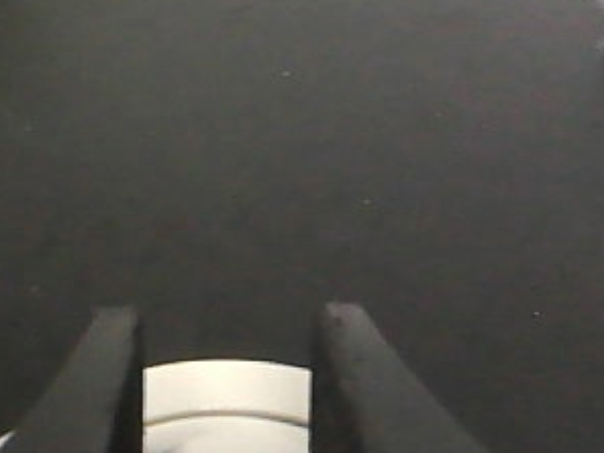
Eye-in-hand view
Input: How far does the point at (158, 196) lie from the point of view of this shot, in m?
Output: 0.579 metres
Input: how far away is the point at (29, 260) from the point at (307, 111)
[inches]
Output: 9.4 inches
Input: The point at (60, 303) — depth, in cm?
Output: 49.4 centimetres
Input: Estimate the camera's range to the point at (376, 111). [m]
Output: 0.691 metres
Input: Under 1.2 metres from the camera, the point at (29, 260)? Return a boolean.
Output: true
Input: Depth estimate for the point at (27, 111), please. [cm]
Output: 64.5 centimetres
